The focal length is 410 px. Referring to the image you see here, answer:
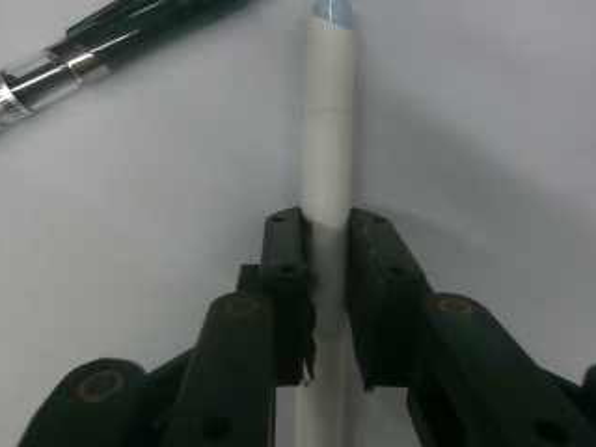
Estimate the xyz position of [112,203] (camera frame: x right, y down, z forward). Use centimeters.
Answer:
(-5.0, -0.5, 10.7)

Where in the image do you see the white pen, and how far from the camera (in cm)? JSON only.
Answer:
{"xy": [328, 140], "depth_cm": 8.7}

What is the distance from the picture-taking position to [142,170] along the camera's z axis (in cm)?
10.7

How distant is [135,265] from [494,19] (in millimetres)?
118

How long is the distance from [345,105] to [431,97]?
1.43 inches

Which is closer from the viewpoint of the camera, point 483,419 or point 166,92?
point 483,419

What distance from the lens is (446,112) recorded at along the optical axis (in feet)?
0.36

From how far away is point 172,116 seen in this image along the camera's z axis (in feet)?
0.35

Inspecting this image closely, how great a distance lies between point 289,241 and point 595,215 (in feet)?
0.30

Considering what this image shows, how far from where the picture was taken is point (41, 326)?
4.23 inches

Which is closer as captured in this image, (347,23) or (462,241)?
(347,23)

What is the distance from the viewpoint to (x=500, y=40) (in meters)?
0.11

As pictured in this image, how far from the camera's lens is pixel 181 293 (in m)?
0.11

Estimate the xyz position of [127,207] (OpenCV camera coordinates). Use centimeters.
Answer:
(-4.6, -0.4, 10.7)

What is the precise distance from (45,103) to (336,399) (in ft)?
0.34

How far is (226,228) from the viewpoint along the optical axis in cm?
10.9

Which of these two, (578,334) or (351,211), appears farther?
(578,334)

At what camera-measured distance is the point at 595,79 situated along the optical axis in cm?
11.3
